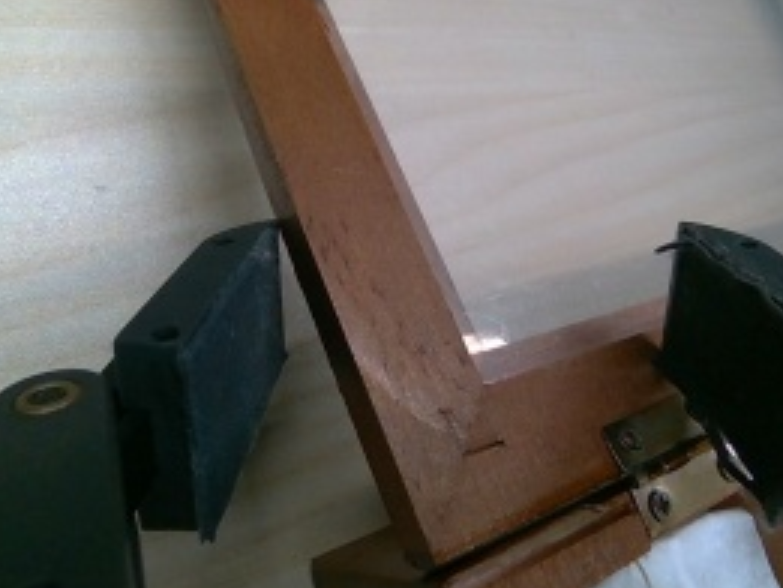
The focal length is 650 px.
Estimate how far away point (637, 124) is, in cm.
20.1
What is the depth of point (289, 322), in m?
0.12
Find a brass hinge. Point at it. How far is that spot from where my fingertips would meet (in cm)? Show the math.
Where the fingertips would meet: pixel (478, 280), depth ≈ 11.4 cm
Brass hinge: pixel (658, 442), depth ≈ 9.4 cm
Ahead = object depth - fingertip depth = 9.4 - 11.4 = -2.0 cm
Right of the fingertips ≈ 2.5 cm
Down from the fingertips ≈ 2.2 cm
Straight-line distance = √(ahead² + right² + down²) = √((-2.0)² + 2.5² + 2.2²) = 3.9 cm
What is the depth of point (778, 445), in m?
0.07
